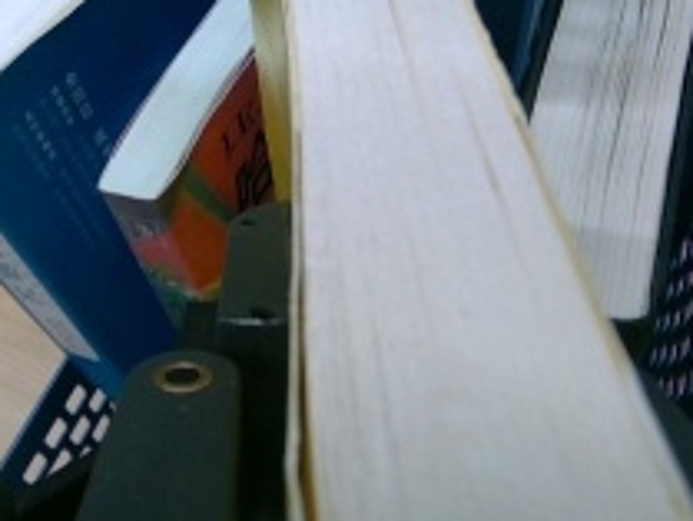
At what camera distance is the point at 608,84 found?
0.718ft

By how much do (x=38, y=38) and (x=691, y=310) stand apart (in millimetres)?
273

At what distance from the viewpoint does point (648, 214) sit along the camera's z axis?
0.620 ft

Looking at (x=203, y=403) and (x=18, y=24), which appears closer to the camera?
(x=203, y=403)

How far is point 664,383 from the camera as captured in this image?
32.8cm

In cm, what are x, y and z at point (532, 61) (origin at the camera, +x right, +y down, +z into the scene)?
(5.8, -6.3, 22.7)

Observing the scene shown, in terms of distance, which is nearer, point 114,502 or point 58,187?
point 114,502

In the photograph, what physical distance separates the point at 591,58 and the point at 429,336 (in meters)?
0.185

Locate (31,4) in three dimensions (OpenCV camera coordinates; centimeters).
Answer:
(-9.6, -7.8, 20.7)

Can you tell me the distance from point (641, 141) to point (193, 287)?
0.129 m

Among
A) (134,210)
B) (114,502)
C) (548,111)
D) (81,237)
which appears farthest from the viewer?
(81,237)

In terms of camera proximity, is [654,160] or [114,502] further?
[654,160]

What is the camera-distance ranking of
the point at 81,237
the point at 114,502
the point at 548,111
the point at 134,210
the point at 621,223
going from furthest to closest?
the point at 81,237 → the point at 548,111 → the point at 621,223 → the point at 134,210 → the point at 114,502

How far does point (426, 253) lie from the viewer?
0.238 ft

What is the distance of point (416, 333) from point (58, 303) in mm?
202

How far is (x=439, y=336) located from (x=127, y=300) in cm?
21.9

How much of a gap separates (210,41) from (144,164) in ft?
0.145

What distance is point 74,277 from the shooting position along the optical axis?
9.38 inches

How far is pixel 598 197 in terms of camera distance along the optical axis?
194 millimetres

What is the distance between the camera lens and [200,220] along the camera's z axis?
0.182 metres

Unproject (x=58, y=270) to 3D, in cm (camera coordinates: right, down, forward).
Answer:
(-9.5, 0.3, 23.0)

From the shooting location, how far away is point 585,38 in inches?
9.08

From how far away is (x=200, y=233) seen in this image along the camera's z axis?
7.22 inches
